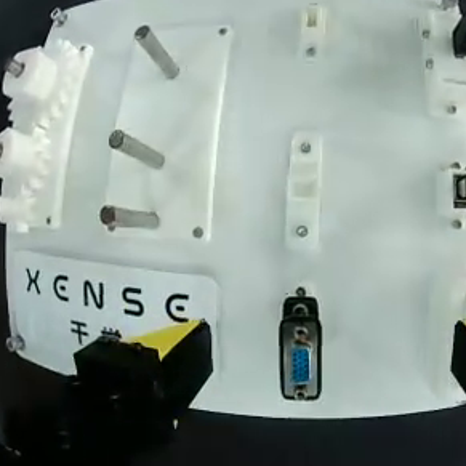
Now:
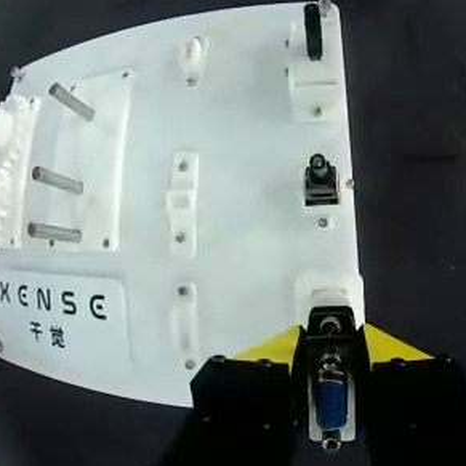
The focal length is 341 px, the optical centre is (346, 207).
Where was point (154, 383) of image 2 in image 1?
[244, 393]
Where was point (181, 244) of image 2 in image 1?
[303, 238]
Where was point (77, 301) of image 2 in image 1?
[146, 300]
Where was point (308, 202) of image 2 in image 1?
[456, 204]
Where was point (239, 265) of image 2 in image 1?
[368, 263]
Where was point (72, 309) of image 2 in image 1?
[138, 309]
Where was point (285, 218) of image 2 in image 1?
[419, 217]
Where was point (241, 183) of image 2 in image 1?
[372, 175]
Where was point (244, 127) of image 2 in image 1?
[375, 114]
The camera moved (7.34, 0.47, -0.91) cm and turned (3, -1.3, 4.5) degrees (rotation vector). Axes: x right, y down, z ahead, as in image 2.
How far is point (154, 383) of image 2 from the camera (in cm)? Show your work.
Match in image 1: (244, 393)
Lens distortion: too large to triangulate
Depth by eye ≈ 15.6 cm
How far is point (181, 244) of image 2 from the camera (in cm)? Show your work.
Match in image 1: (303, 238)
Lens distortion: too large to triangulate
Depth by eye ≈ 17.0 cm
